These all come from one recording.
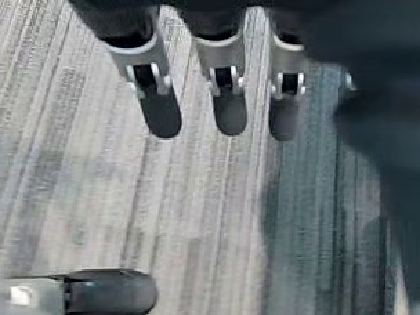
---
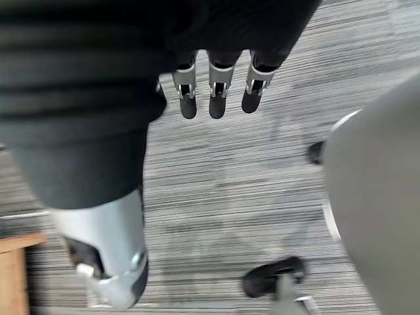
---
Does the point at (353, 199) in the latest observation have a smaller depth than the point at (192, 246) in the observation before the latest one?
yes
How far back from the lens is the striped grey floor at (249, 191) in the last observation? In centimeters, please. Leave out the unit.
56.4
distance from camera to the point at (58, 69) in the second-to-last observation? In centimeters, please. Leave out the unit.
60.7
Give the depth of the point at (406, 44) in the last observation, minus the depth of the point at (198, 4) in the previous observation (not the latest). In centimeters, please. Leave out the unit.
45.0
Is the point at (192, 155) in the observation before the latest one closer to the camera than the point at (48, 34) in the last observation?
no
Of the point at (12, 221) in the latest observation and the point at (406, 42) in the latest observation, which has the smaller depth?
point at (406, 42) in the latest observation
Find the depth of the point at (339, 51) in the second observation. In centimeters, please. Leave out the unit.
58.0
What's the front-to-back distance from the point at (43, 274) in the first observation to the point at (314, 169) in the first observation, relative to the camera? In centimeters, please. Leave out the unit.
10.7
